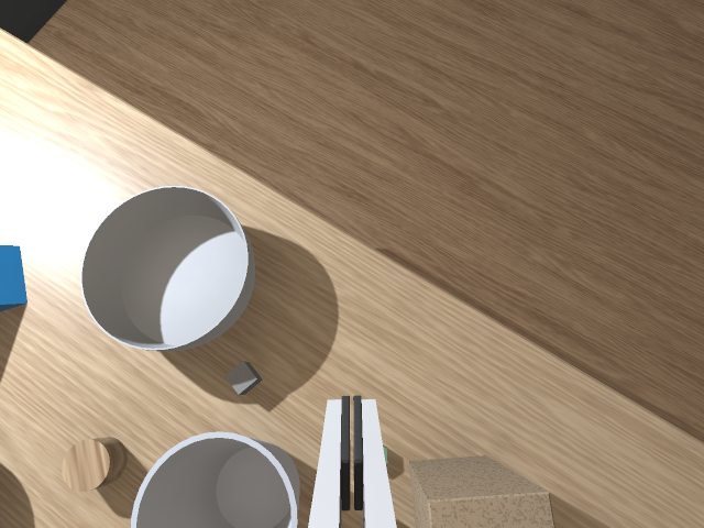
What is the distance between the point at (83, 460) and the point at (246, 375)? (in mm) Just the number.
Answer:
118
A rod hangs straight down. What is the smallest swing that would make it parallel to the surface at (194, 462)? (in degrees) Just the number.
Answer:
9
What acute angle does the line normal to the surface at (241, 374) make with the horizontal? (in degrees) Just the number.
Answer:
90
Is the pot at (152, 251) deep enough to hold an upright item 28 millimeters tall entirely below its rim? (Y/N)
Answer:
Y
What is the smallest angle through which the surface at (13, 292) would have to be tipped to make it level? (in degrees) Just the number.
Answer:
48
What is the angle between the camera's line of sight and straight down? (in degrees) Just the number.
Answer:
16
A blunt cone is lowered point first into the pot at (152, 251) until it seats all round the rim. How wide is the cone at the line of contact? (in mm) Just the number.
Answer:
113
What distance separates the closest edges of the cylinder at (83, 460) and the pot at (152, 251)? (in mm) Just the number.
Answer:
67
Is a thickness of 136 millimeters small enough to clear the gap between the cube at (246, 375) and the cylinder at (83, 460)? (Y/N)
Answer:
N
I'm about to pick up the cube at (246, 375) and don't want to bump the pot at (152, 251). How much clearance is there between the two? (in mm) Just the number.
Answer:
25
